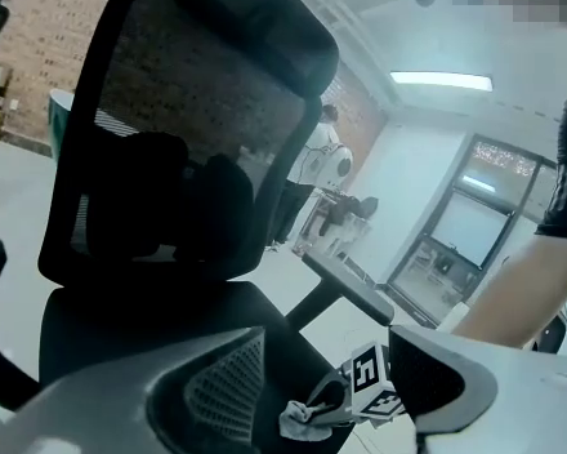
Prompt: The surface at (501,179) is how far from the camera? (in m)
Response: 1.457 m

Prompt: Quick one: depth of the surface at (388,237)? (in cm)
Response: 239.0 cm

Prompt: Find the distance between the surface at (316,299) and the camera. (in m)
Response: 0.438 m

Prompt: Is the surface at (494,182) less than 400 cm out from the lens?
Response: Yes

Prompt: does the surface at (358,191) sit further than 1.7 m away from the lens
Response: Yes

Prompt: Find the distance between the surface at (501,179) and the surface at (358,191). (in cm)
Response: 209.8 cm

